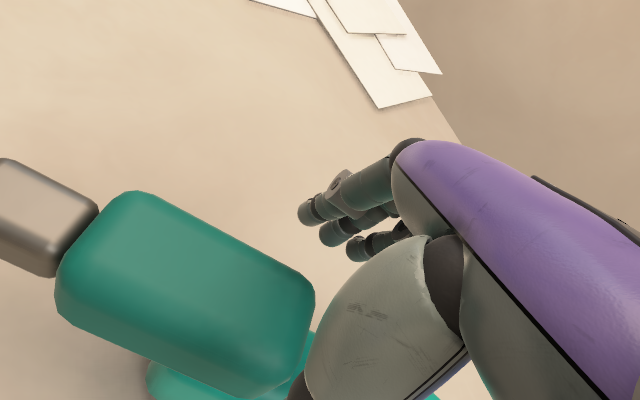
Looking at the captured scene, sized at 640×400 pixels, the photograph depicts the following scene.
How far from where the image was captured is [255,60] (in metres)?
0.469

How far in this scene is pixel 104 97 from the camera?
12.61 inches

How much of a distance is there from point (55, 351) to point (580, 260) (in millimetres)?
259

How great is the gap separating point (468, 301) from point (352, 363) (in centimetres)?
2.8

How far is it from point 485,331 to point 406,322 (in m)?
0.016

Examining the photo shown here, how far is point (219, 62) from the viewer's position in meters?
0.427

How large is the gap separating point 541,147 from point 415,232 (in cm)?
116.0

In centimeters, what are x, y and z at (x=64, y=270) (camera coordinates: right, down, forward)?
(-9.7, 2.7, 15.4)

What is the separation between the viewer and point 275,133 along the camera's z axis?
1.414 ft

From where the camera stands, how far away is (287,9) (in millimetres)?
567

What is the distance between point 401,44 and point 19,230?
2.433 feet

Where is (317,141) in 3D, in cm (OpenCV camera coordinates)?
(-0.3, -6.8, 47.2)

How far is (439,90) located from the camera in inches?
48.64

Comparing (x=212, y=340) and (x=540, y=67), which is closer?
(x=212, y=340)

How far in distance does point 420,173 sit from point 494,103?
1.173 m

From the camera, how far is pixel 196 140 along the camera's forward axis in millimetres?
359

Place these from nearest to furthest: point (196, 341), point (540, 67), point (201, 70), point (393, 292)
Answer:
point (393, 292) → point (196, 341) → point (201, 70) → point (540, 67)

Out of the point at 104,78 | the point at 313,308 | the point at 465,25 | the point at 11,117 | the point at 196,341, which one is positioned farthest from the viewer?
the point at 465,25

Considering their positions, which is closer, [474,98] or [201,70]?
[201,70]

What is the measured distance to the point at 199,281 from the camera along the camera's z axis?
170 mm

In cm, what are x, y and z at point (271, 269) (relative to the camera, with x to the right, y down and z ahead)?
(-2.3, 3.3, 19.1)

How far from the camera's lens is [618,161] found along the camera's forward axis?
1.003 metres

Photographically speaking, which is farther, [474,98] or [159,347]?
[474,98]
